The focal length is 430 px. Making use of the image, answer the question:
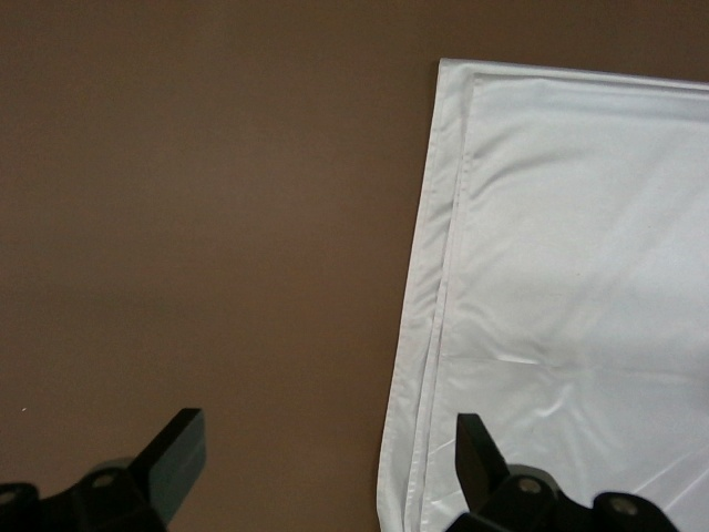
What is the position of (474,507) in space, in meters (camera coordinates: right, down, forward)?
(0.035, 0.070, 0.127)

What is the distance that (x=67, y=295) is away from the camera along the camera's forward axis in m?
0.594

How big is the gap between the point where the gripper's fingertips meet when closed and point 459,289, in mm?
414

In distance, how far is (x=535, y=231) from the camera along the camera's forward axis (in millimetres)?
538

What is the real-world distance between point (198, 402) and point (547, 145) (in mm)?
573

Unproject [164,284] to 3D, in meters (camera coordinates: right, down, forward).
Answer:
(-0.263, 0.018, 0.582)

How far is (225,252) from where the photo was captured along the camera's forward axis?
0.571 metres

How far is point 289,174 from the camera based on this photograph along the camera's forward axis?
1.819 ft

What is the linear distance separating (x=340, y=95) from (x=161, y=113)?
0.237 metres

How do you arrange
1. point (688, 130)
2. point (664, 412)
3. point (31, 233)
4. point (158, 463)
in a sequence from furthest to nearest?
point (31, 233) > point (664, 412) > point (688, 130) > point (158, 463)

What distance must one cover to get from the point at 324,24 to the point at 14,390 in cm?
66.5

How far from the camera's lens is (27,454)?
0.626 metres

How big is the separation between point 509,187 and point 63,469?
74.1 cm

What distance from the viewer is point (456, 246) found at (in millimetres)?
546

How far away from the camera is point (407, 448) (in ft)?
1.899

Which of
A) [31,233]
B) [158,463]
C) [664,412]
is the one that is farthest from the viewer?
[31,233]

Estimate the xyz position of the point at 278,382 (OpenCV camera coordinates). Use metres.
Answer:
(-0.108, 0.153, 0.586)

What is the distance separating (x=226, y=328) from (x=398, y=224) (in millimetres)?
270

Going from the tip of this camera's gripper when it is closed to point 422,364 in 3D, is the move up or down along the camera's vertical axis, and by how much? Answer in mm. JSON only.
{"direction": "down", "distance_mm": 61}

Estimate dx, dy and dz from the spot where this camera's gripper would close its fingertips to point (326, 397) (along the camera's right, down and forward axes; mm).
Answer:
(-33, 110, 419)

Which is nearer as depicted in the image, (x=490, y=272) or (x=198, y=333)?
(x=490, y=272)

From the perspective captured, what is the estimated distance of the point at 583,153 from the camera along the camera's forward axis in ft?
1.716

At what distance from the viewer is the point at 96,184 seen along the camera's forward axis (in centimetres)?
57.4

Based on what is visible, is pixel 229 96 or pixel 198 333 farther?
pixel 198 333

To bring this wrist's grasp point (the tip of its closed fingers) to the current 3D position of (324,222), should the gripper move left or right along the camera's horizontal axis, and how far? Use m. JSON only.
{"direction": "left", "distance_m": 0.034}

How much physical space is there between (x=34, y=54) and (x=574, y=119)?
0.696 meters

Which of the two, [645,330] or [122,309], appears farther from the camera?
[122,309]
